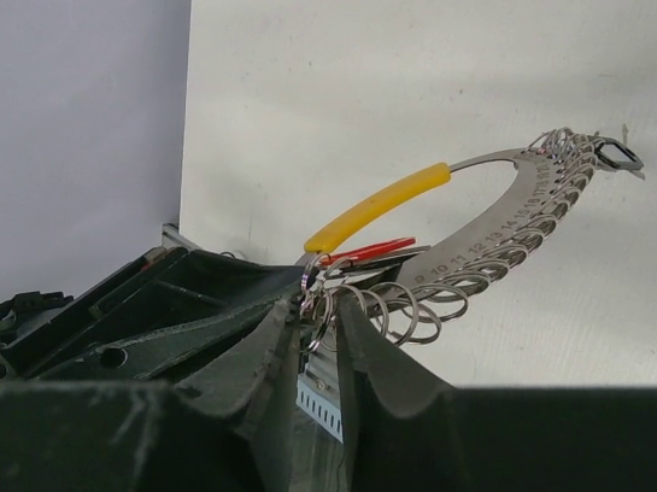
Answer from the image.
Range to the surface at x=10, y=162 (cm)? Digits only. 64.3
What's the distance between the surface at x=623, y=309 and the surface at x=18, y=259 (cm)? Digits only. 75.4
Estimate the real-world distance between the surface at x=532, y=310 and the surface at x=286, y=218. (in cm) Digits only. 30.4
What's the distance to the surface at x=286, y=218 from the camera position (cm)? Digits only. 56.1
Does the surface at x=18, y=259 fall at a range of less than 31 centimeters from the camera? No
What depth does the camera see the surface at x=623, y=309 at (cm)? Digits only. 30.4
